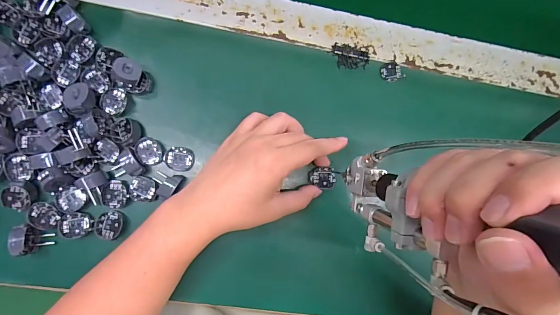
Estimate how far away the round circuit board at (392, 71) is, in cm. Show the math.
Endpoints: (379, 74), (405, 74)
Real size ≈ 3.1 cm
Size in pixels = 405 − 379 = 26 px
Focal length ≈ 320 px
Distance from the camera = focal length × real size / size in pixels = 320 × 3.1 / 26 = 38.2 cm
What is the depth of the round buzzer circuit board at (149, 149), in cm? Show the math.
Endpoints: (134, 150), (164, 150)
Real size ≈ 3.1 cm
Size in pixels = 164 − 134 = 30 px
Distance from the camera = focal length × real size / size in pixels = 320 × 3.1 / 30 = 33.1 cm
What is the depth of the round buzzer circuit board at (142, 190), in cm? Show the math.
Endpoints: (128, 188), (156, 188)
Real size ≈ 2.8 cm
Size in pixels = 156 − 128 = 28 px
Distance from the camera = focal length × real size / size in pixels = 320 × 2.8 / 28 = 32.0 cm
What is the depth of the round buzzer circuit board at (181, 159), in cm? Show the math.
Endpoints: (164, 159), (194, 159)
Real size ≈ 3.2 cm
Size in pixels = 194 − 164 = 30 px
Distance from the camera = focal length × real size / size in pixels = 320 × 3.2 / 30 = 34.1 cm
